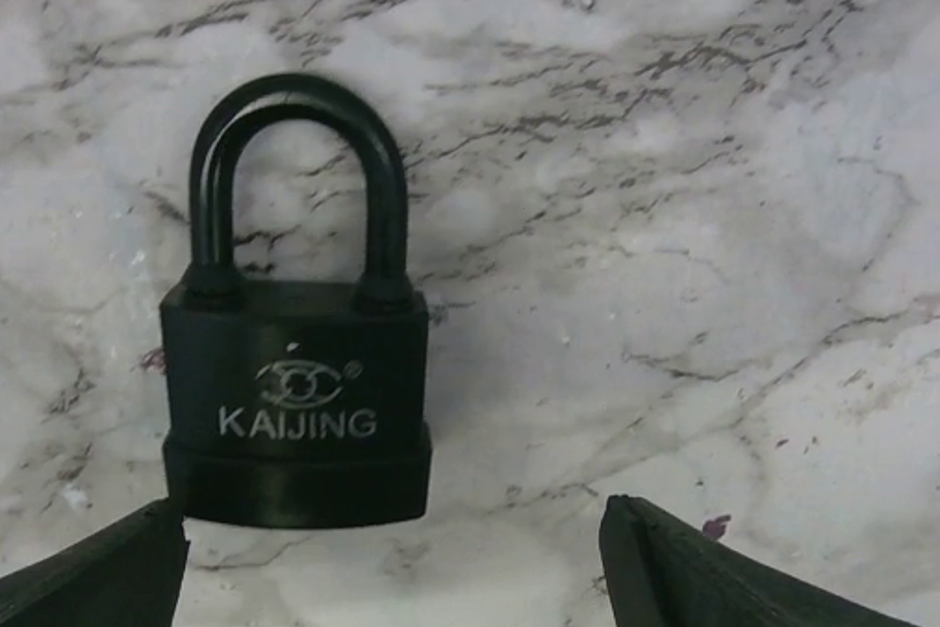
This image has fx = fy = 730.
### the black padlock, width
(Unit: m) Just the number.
0.051

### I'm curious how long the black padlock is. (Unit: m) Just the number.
0.088

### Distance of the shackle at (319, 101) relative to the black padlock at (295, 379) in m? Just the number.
0.053

